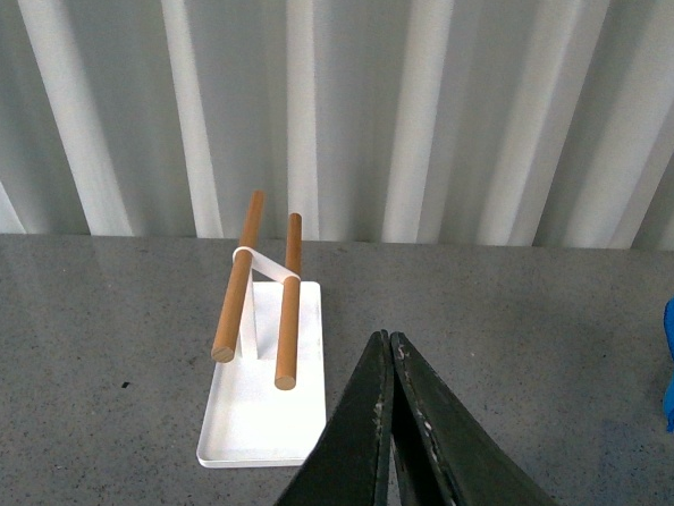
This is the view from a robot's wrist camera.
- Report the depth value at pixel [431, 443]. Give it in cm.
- 6.7 cm
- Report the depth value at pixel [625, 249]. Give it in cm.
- 71.1 cm
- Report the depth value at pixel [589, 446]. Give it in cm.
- 40.0 cm
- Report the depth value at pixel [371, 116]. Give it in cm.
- 61.8 cm
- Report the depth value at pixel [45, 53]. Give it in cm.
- 53.5 cm
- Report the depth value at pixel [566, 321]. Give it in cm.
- 55.1 cm
